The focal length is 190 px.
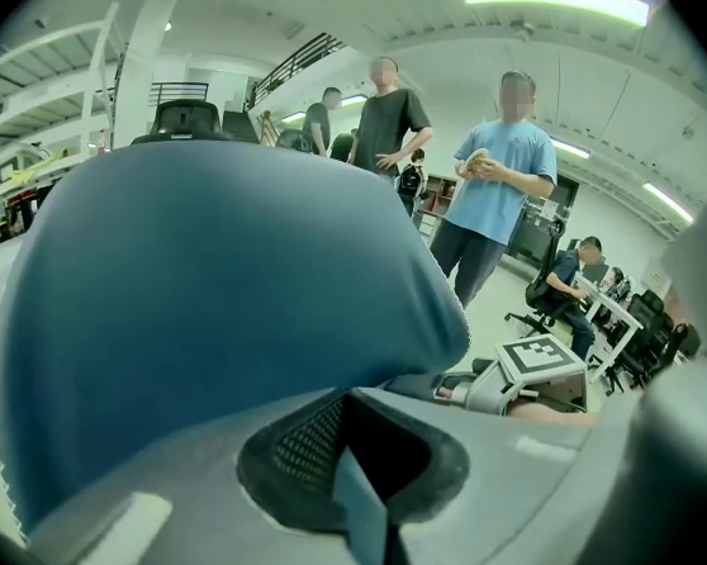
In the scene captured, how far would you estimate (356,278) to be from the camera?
5.74 inches

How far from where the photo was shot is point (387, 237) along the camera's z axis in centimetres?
16.4

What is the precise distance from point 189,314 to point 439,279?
22.3 cm

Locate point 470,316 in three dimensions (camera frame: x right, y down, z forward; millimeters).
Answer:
(1182, 326, 1757)

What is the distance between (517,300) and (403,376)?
3.022 m

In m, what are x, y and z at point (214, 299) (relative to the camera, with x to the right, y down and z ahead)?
(-0.072, 0.008, 0.085)

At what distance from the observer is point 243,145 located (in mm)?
84

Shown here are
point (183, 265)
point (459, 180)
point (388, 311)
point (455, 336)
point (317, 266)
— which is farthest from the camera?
point (459, 180)

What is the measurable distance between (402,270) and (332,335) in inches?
3.55

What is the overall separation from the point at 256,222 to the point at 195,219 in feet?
0.103

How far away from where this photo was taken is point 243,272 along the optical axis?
0.310ft

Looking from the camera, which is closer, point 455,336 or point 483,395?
point 483,395

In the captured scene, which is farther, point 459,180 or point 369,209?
point 459,180

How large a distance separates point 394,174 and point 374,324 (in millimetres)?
1396

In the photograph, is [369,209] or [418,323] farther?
[418,323]

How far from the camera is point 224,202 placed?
0.273ft

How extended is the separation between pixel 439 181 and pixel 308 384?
10.638 ft

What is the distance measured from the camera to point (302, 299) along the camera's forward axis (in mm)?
119

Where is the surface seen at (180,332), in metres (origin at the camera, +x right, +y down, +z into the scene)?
(-0.088, 0.024, 0.074)

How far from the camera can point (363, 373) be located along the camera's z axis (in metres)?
0.173

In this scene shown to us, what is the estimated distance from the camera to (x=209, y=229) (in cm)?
8.1

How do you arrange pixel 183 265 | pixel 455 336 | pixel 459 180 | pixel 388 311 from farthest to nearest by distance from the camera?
pixel 459 180
pixel 455 336
pixel 388 311
pixel 183 265

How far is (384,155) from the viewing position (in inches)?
46.18
